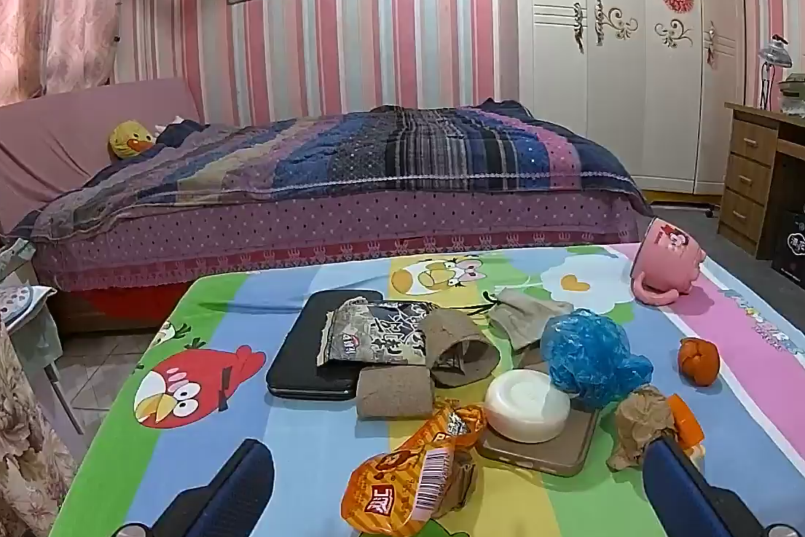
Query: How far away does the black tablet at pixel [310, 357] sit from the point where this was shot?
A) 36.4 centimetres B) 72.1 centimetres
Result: A)
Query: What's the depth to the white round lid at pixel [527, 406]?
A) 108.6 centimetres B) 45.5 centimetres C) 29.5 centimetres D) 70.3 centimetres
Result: C)
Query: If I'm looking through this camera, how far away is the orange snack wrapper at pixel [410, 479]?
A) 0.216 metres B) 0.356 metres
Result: A)
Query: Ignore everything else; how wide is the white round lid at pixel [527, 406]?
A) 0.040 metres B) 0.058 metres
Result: B)
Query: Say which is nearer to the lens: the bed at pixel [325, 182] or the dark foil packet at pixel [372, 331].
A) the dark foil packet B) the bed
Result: A)
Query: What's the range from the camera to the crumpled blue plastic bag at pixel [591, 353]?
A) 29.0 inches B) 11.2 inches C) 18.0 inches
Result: B)
